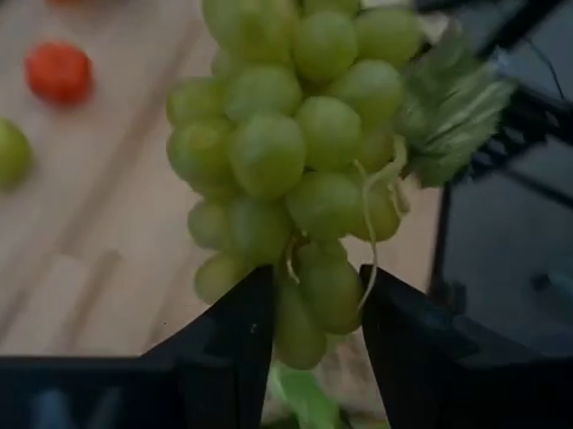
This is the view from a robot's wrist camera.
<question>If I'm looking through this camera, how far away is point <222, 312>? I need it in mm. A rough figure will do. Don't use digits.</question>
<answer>Seventy-five millimetres</answer>
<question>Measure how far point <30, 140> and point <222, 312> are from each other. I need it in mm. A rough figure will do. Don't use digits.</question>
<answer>Five hundred twenty-six millimetres</answer>
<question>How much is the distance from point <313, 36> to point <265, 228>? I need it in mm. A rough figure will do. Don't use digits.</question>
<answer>Fifty-four millimetres</answer>
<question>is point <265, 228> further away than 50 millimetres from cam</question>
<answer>Yes</answer>
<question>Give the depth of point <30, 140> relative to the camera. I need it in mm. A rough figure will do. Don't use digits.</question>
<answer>Four hundred eighty-three millimetres</answer>
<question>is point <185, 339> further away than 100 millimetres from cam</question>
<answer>No</answer>
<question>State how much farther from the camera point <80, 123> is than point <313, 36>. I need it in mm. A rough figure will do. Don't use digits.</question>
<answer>Four hundred six millimetres</answer>
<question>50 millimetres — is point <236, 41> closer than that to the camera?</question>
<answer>No</answer>
